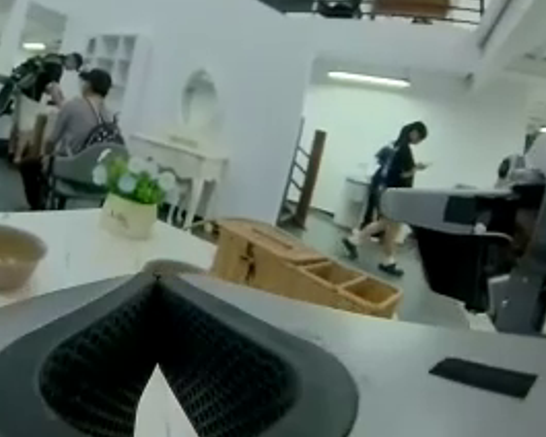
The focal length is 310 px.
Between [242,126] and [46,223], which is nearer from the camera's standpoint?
[46,223]

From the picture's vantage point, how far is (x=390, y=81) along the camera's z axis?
4.577 metres

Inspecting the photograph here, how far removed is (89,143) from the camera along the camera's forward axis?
1547 mm

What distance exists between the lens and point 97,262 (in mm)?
460

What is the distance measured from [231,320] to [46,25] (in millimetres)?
5157

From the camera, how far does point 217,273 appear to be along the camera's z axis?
59.2 centimetres

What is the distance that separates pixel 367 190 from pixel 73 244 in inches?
183.13

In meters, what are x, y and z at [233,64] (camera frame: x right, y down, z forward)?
(-0.306, -1.454, 2.774)

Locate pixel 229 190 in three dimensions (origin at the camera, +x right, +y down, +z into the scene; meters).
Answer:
(-0.390, -0.251, 2.941)

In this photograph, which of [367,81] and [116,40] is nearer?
[116,40]

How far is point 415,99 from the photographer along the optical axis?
4.585 m

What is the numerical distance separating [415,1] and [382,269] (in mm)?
3330

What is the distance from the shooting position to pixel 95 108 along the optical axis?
5.291 ft

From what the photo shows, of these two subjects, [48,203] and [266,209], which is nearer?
[48,203]

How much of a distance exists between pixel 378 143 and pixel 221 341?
5030 mm

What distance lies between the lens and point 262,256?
531 mm

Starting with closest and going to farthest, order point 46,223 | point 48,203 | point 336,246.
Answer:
point 46,223 → point 48,203 → point 336,246

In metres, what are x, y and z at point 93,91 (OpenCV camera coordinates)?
(-1.112, -0.782, 1.637)

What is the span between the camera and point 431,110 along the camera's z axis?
4571 mm

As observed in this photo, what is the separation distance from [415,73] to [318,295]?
5.058 metres

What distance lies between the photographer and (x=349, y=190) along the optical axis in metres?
4.837

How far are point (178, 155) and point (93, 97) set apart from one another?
1.110 meters

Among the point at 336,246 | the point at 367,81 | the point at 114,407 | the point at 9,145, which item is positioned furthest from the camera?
the point at 367,81
